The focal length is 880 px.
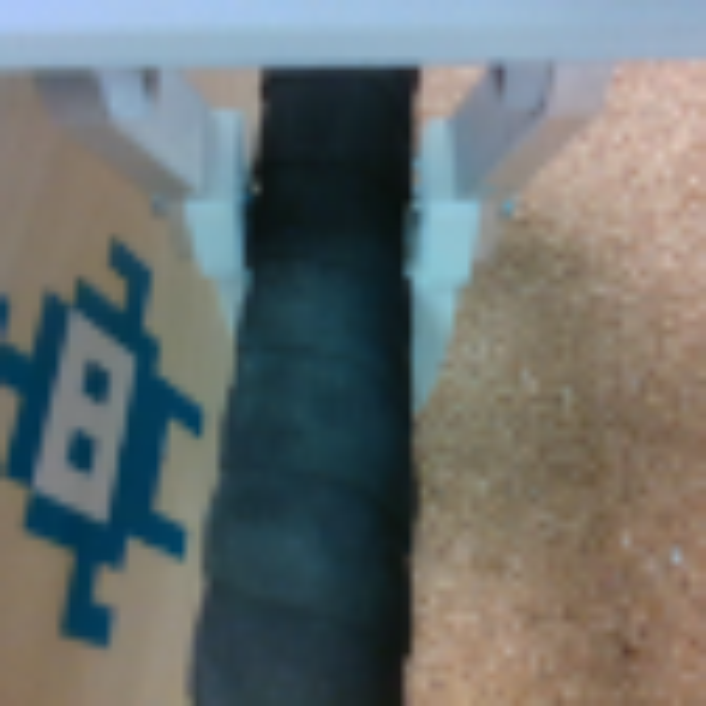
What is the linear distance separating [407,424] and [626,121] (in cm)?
22.0

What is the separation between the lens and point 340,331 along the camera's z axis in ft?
0.43

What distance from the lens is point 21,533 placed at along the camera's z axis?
0.17m

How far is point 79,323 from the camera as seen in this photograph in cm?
19.0

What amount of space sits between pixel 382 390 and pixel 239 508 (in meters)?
0.03

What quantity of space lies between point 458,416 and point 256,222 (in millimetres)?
155

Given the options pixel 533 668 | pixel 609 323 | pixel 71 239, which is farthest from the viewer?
pixel 609 323

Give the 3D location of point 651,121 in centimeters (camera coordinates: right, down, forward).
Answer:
(10.1, -8.1, 31.0)

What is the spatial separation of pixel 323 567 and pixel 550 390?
17.8 centimetres

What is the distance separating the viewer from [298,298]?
135mm

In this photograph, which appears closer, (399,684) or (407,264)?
(399,684)

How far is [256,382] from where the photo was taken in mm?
131

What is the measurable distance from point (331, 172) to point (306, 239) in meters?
0.01

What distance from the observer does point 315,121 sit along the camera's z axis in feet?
0.49

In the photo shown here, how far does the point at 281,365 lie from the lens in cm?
13.0

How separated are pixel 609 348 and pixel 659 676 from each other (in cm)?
9.7

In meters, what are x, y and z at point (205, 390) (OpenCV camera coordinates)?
(-0.041, 0.010, 0.233)

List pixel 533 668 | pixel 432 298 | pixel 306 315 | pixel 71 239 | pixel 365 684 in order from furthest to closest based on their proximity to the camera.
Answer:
pixel 533 668 → pixel 71 239 → pixel 432 298 → pixel 306 315 → pixel 365 684

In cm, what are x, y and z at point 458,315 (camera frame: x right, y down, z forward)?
(3.3, -1.3, 30.4)

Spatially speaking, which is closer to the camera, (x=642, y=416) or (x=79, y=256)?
(x=79, y=256)

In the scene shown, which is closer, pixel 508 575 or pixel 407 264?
pixel 407 264

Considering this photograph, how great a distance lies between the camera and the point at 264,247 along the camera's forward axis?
0.14 meters

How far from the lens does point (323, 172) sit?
14.4 centimetres
